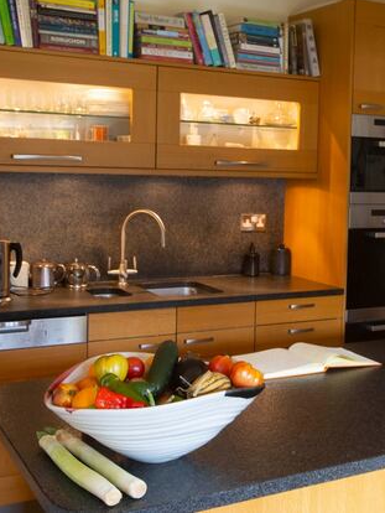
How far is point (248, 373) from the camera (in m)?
1.62
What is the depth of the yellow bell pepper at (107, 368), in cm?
169.2
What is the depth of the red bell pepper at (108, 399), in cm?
150.2
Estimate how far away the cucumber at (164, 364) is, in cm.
170.4
